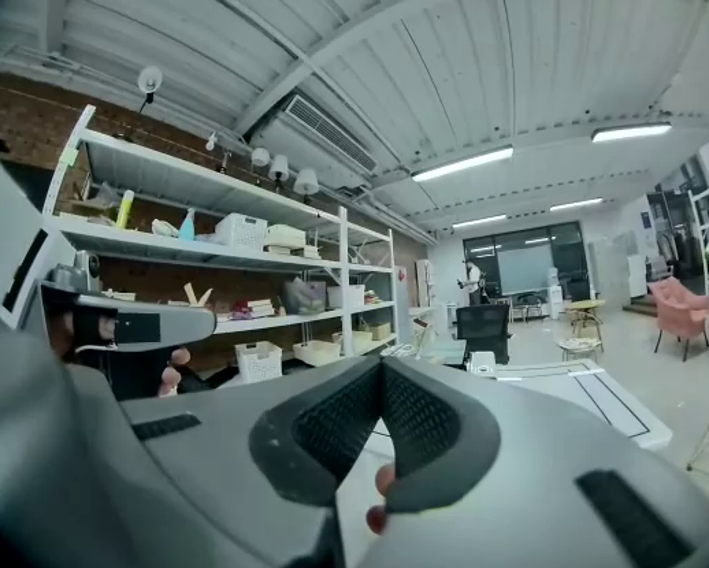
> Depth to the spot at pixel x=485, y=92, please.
Approx. 121.5 centimeters.
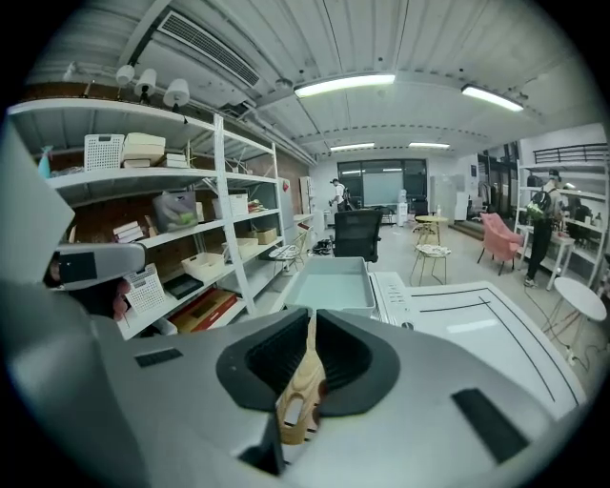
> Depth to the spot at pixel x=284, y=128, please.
Approx. 295.2 centimeters.
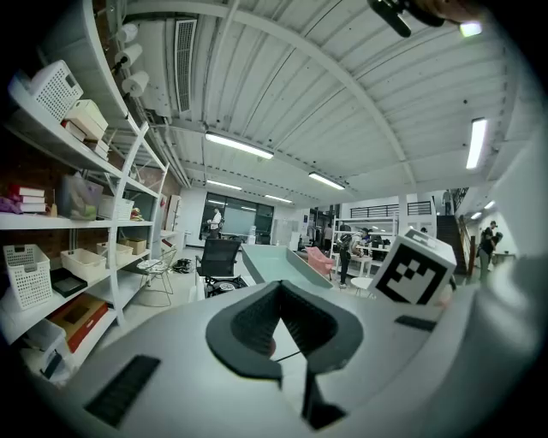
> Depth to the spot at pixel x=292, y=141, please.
Approx. 231.0 centimeters.
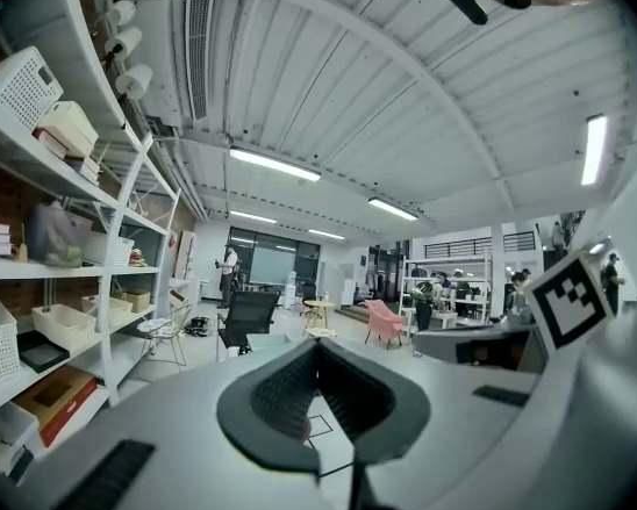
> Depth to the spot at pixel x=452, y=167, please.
Approx. 207.8 centimeters.
